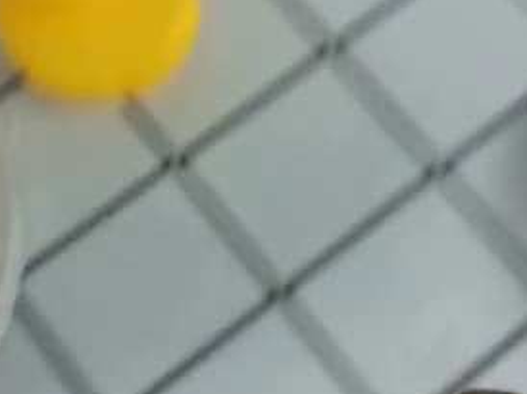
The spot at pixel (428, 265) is 0.0cm above the work surface.
